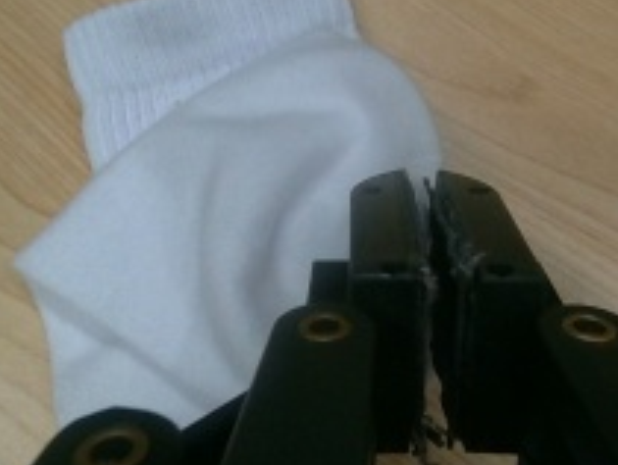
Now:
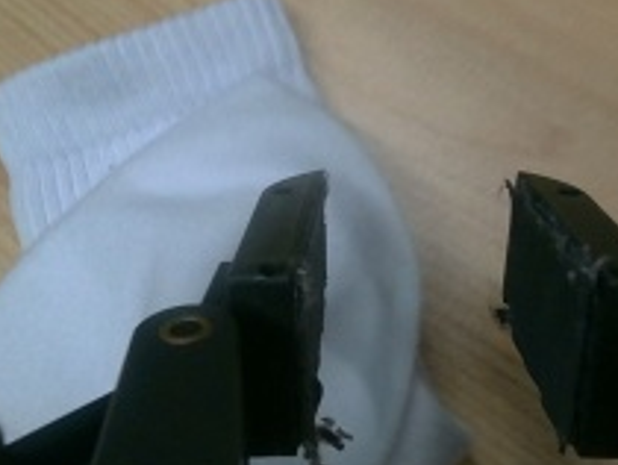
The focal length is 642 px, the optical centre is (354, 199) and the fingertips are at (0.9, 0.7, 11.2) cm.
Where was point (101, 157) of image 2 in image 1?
[167, 93]
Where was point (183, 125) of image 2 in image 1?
[246, 69]
